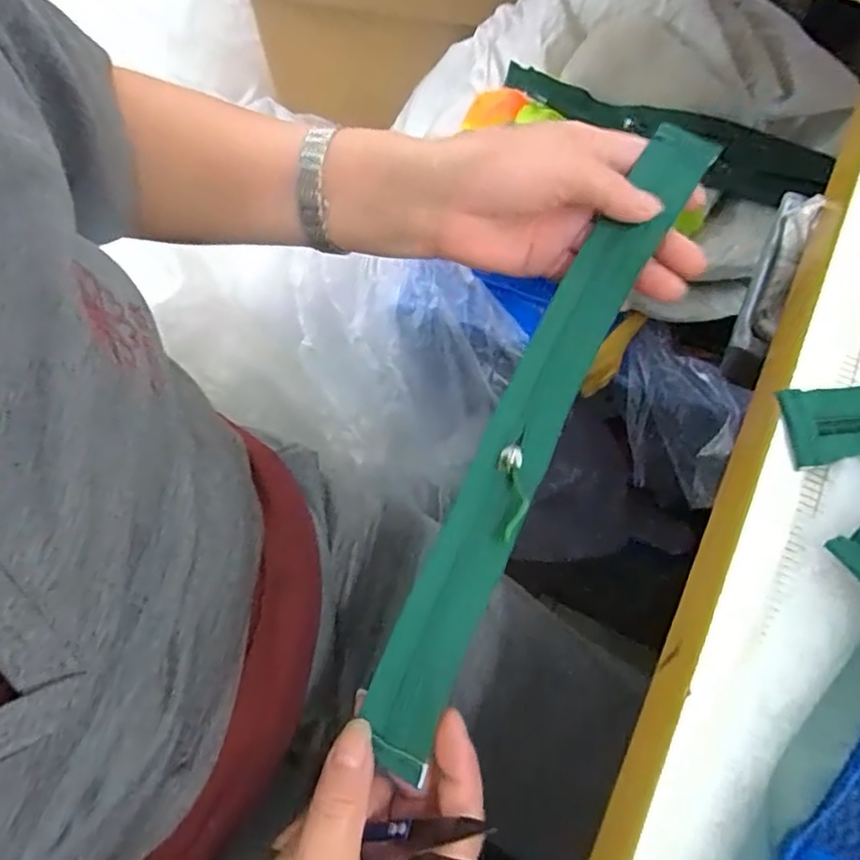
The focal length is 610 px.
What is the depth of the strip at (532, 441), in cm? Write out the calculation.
Edges: (679, 127), (377, 768)
True span ~ 32.2 cm
Span in the image = sqrt((679 - 377)**2 + (768 - 127)**2) = 709 px
Depth = focal length * true span / span in the image = 610 * 32.2 / 709 = 27.7 cm
